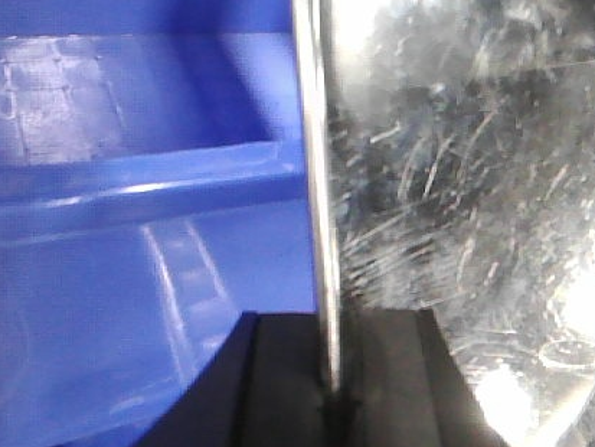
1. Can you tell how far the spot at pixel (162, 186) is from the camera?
approx. 22.4 cm
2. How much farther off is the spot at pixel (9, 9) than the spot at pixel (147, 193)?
approx. 21.5 cm
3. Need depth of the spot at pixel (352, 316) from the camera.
approx. 11.0 cm
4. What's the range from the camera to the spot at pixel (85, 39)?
approx. 48.0 cm
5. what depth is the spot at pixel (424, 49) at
approx. 14.3 cm
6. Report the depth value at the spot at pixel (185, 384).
approx. 26.2 cm
